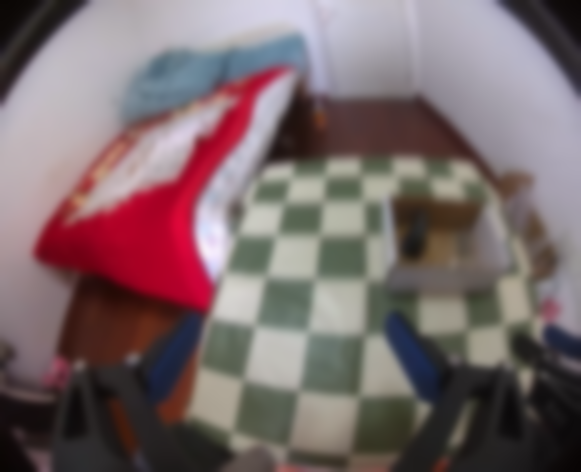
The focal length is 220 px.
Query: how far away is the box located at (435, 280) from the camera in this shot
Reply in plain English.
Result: That's 241 millimetres.
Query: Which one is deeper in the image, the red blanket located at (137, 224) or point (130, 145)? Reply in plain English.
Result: Point (130, 145) is the more distant one.
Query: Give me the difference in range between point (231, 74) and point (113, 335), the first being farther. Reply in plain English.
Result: Around 653 millimetres deeper.
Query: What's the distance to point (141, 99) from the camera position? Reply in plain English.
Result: Roughly 1285 millimetres from the viewpoint.
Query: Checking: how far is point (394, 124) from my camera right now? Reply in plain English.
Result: Approximately 1446 millimetres.
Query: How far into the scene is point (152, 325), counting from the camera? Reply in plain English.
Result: The depth is 843 millimetres.
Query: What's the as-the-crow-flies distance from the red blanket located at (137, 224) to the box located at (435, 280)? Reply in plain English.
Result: Best guess: 623 millimetres.
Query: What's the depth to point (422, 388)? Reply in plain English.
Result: Point (422, 388) sits about 63 millimetres away.
